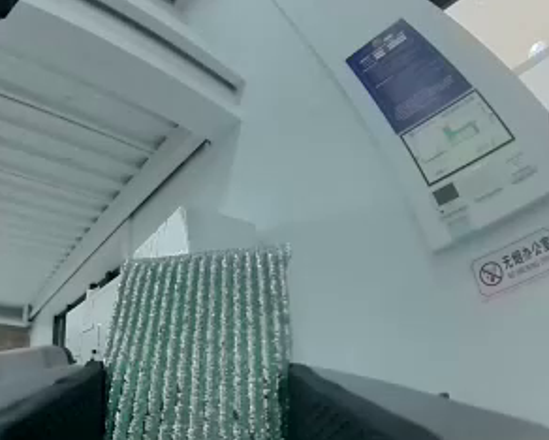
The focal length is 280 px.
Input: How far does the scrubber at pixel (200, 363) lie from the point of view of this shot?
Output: 0.09 m
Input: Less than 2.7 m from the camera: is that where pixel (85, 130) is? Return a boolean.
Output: true
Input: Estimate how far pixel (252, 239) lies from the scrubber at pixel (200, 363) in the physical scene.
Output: 1.06 m
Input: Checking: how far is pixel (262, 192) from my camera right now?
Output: 1.34 m
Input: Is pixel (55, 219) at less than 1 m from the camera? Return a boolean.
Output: false
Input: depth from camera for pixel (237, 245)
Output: 1.06 m
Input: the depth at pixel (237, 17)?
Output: 1.94 m
